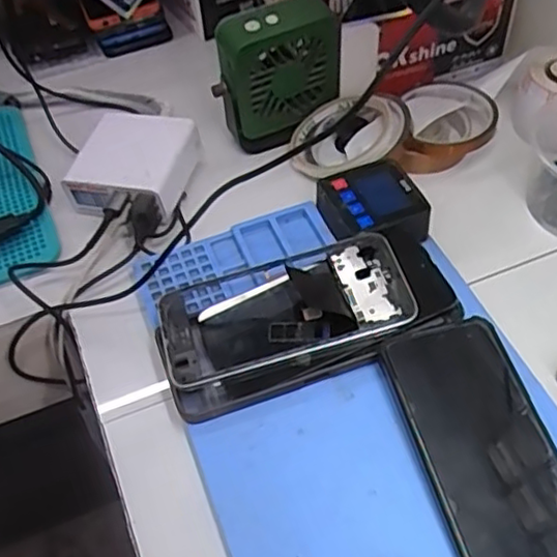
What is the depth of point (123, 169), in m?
0.529
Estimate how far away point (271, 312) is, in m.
0.441
